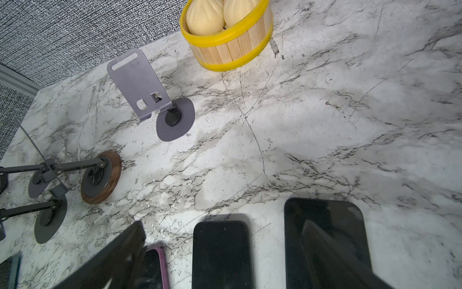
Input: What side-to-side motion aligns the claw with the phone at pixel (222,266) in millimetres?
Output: left by 4 millimeters
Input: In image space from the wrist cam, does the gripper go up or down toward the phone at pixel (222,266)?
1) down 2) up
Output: 1) down
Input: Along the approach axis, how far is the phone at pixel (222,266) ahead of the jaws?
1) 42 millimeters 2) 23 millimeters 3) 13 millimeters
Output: 1) 42 millimeters
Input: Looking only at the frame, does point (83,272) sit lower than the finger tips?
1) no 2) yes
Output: 2) yes
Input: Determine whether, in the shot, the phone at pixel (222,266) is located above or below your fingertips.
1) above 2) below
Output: 2) below
